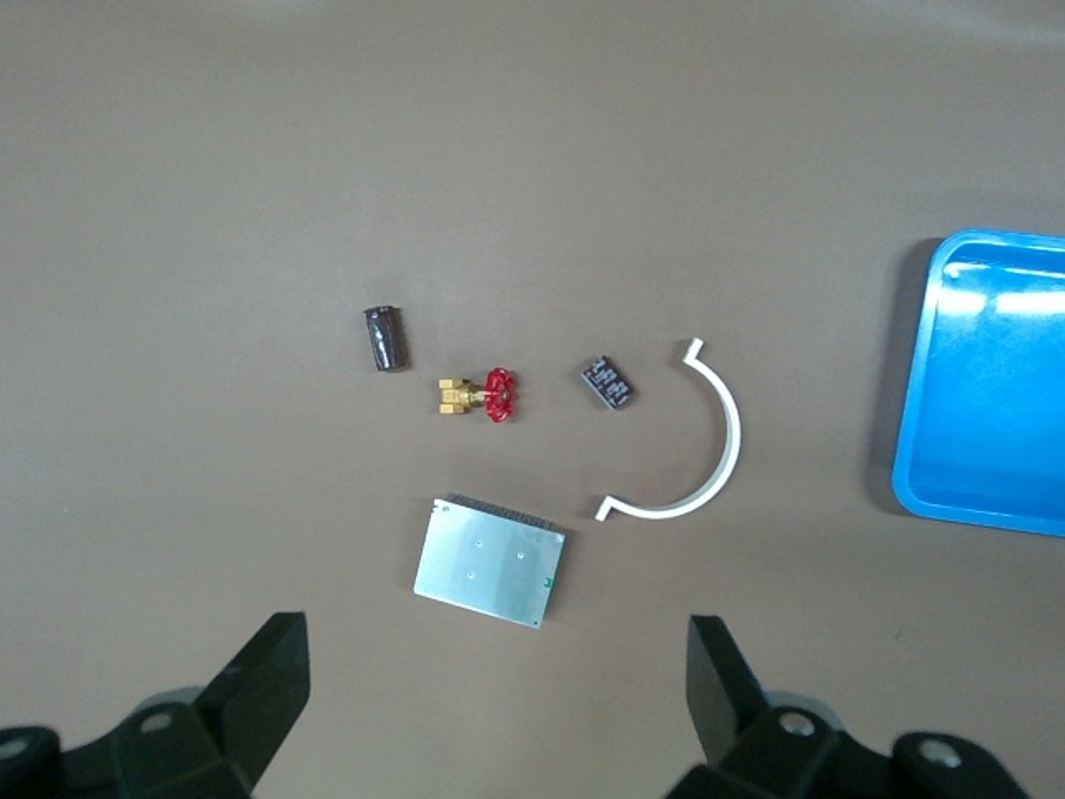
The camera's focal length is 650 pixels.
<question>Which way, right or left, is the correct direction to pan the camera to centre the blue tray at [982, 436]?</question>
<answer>Right.</answer>
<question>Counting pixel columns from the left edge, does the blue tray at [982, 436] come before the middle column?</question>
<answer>No.</answer>
